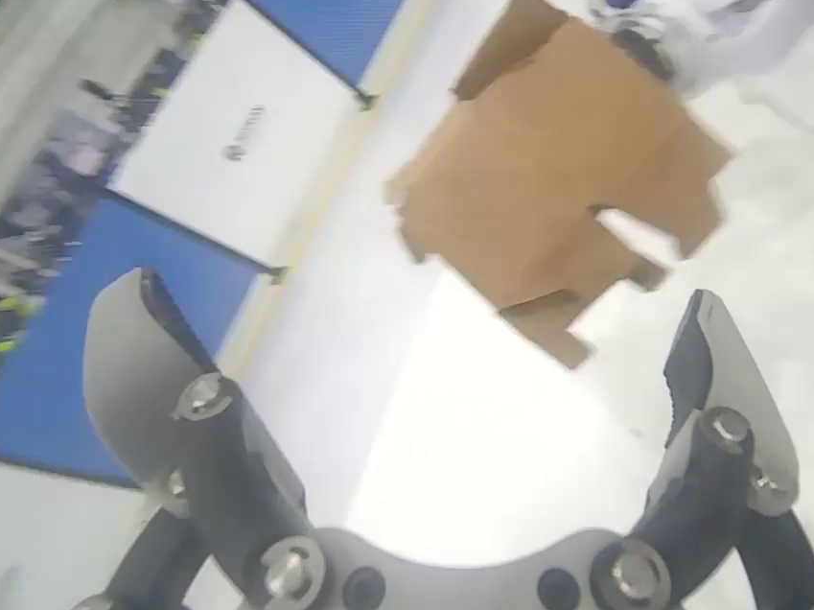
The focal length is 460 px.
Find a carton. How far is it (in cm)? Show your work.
Location: (544, 179)
Edges: (481, 296), (646, 70)
Apparent span = √((646 - 481)² + (296 - 70)²) = 280 px
True span ≈ 13.8 cm
Depth = focal length × true span / apparent span = 460 × 13.8 / 280 = 22.7 cm
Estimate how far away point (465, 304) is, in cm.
71.0
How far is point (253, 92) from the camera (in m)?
2.949
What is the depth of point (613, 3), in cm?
69.4
